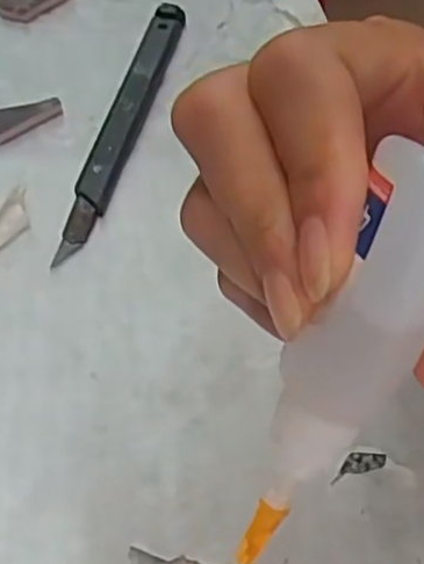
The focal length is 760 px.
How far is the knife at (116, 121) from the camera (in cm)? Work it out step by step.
Edges: (176, 4), (61, 264)
Actual size across the view ≈ 12.4 cm
Size in pixels = √((176 − 61)² + (264 − 4)²) = 284 px
Depth = focal length × actual size ÷ size in pixels = 760 × 12.4 ÷ 284 = 33.2 cm
